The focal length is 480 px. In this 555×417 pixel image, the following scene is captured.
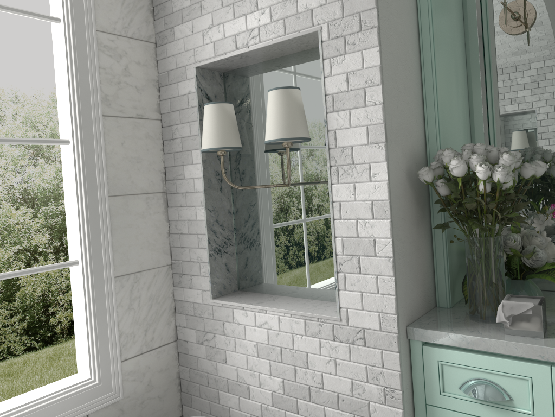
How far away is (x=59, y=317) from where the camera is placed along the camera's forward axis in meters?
7.13

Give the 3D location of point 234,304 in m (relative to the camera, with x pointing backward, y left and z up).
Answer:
(-2.16, 0.19, -0.52)

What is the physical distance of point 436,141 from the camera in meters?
1.92

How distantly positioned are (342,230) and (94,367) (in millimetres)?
1233

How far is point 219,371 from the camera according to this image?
2.25 meters

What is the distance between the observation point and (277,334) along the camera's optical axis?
2018 millimetres

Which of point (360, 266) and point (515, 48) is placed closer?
point (360, 266)

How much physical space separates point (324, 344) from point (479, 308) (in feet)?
1.94

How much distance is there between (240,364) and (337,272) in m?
0.70

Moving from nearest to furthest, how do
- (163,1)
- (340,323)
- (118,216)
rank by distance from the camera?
(340,323) → (118,216) → (163,1)

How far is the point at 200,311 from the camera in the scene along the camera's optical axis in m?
2.31

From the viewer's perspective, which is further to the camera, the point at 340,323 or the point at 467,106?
the point at 467,106

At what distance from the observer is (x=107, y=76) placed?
7.18 feet

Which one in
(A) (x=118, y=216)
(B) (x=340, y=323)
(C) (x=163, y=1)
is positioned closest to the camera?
(B) (x=340, y=323)

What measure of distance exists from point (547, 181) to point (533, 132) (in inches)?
8.7

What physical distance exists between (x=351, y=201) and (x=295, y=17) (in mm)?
747

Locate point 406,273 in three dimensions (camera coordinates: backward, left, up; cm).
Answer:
(-175, -47, -31)

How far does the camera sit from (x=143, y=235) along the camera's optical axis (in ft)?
7.56

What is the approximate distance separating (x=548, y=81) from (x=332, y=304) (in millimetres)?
1320

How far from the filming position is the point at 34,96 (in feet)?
22.9

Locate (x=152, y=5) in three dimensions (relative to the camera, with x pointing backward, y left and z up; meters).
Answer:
(-2.40, 0.63, 0.92)

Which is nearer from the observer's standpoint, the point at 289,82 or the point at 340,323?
the point at 340,323

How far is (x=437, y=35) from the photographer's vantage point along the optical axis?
1955mm
